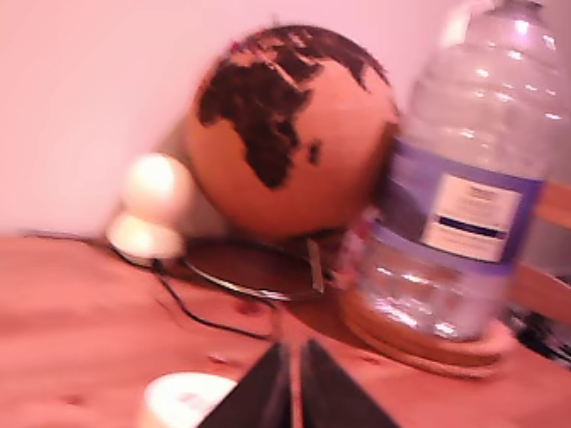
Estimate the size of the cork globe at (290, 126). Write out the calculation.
True span: about 23.3 cm
Endpoints: (250, 234), (326, 30)
Span in pixels = sqrt((326 - 250)^2 + (234 - 30)^2) = 218 px
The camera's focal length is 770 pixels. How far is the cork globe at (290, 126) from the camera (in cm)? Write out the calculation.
Depth = focal length * true span / span in pixels = 770 * 23.3 / 218 = 82.3 cm
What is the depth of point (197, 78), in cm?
91.8
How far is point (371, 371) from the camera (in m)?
0.726
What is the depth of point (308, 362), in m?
0.120
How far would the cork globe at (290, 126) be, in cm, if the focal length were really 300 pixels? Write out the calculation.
Depth = focal length * true span / span in pixels = 300 * 23.3 / 218 = 32.1 cm
